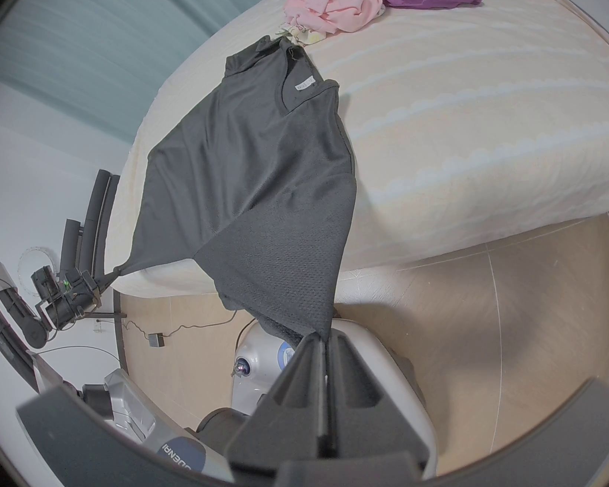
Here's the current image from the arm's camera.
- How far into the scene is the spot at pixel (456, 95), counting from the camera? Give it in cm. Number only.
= 13.3
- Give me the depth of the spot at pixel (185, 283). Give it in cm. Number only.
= 40.5
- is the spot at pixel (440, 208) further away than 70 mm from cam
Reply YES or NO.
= YES
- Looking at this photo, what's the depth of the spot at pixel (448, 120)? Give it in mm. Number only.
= 138
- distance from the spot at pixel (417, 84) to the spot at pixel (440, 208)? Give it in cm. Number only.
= 15.1
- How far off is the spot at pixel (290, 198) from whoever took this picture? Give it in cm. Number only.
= 19.2
